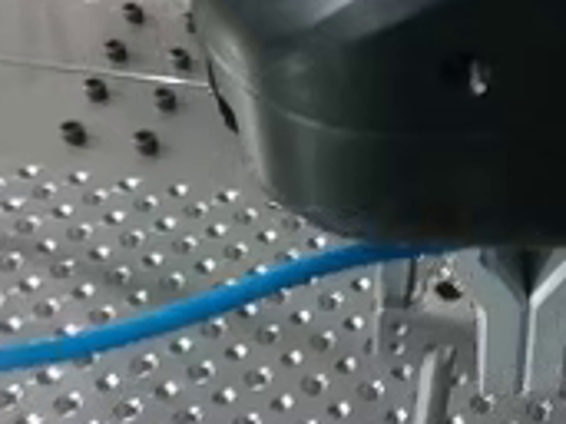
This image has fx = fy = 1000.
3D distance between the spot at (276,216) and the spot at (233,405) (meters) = 0.095
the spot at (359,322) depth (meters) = 0.378
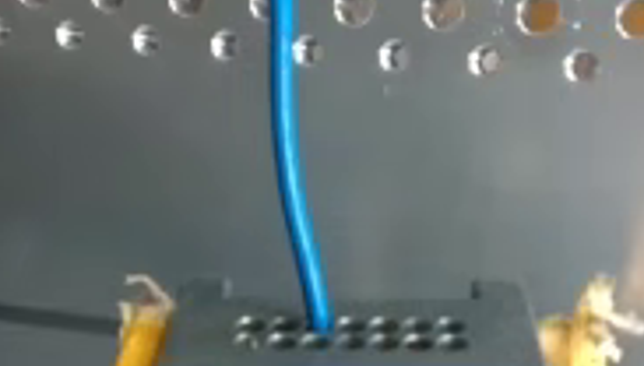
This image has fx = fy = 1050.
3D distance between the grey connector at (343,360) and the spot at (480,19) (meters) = 0.125
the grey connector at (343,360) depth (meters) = 0.123
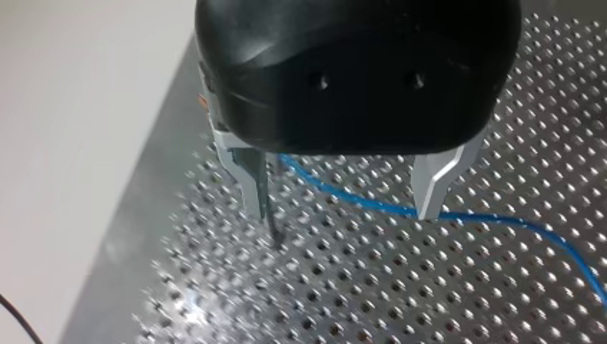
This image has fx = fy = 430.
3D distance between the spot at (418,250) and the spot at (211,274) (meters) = 0.162
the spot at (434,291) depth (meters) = 0.324
